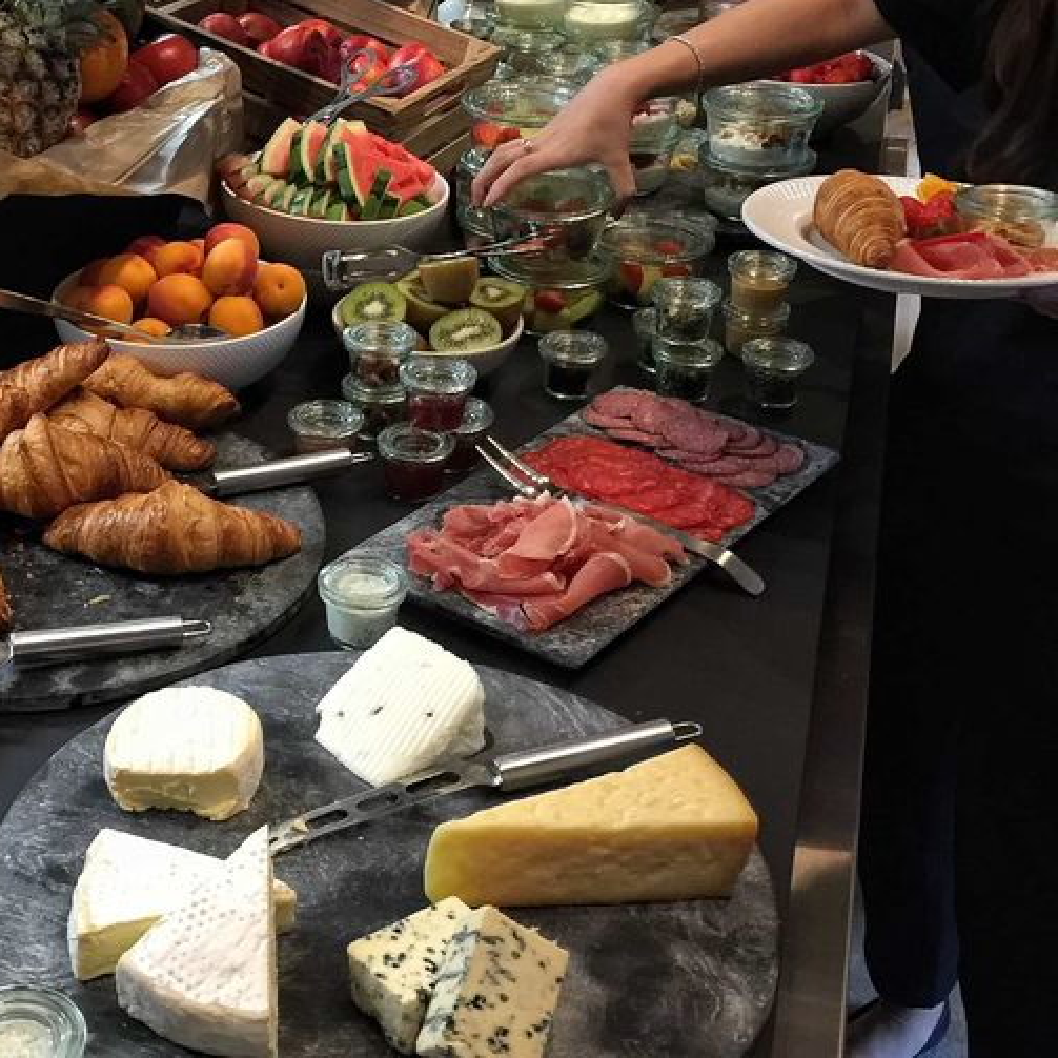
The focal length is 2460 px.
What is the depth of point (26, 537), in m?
1.631
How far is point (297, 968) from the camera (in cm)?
127.1
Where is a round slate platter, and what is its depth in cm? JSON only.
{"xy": [358, 888], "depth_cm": 132.1}
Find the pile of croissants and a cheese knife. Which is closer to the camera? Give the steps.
Pile of croissants: pixel (38, 468), depth ~ 160.5 cm
Cheese knife: pixel (482, 779), depth ~ 137.7 cm
Compare the depths: 137.7 < 160.5
Closer to the camera: cheese knife
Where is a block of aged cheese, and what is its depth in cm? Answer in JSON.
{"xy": [600, 842], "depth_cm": 130.1}
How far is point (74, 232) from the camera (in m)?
1.825
